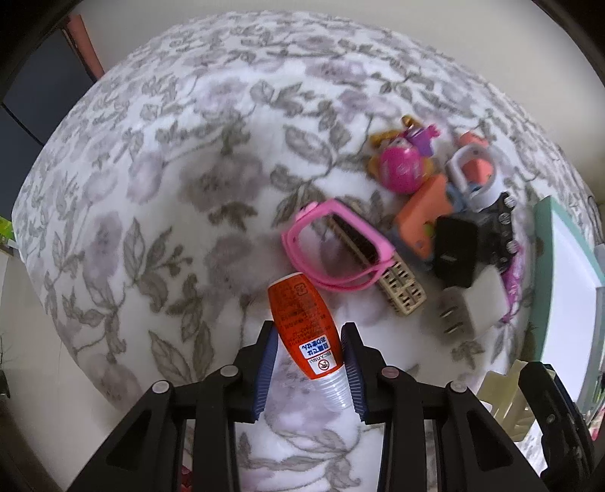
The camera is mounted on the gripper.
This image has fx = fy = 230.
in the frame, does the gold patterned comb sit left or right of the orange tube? right
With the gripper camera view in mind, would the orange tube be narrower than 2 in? yes
